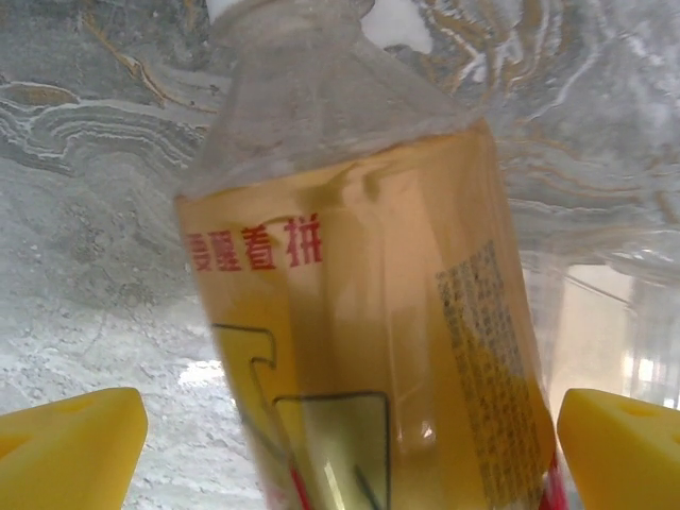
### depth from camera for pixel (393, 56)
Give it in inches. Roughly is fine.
5 in.

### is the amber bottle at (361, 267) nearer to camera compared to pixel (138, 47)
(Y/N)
Y.

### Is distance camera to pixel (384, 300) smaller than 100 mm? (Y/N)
Y.

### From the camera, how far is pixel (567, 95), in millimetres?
126 mm.

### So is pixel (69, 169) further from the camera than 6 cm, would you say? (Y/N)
Y.

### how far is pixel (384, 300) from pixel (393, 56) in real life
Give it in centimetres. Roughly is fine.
8 cm.

